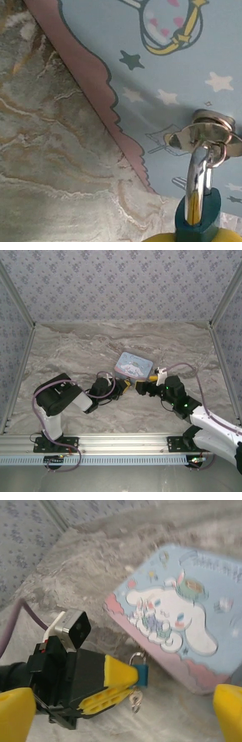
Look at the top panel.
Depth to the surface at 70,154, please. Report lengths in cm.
Estimated at 11.0 centimeters.
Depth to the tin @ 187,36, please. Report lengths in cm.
Estimated at 6.7 centimeters.
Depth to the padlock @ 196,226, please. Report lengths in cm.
Estimated at 7.8 centimeters.
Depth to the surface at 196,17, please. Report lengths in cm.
Estimated at 6.2 centimeters.
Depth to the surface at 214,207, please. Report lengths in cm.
Estimated at 8.2 centimeters.
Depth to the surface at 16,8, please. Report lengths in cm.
Estimated at 8.0 centimeters.
